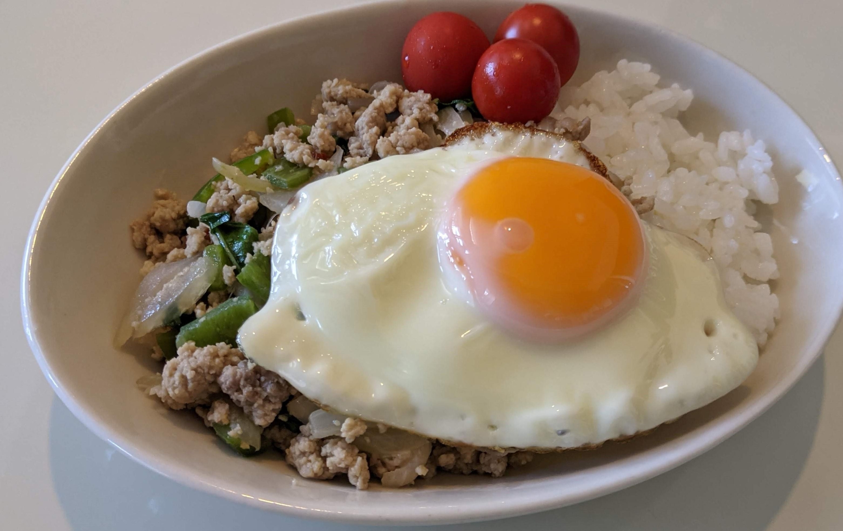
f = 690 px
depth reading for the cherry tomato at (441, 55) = 0.195 meters.
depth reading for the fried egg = 0.145 meters.
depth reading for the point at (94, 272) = 0.169 meters.
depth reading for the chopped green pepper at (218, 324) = 0.160 meters.
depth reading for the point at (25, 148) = 0.215 meters.
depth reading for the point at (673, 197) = 0.195 meters.
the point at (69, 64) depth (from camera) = 0.236 meters.
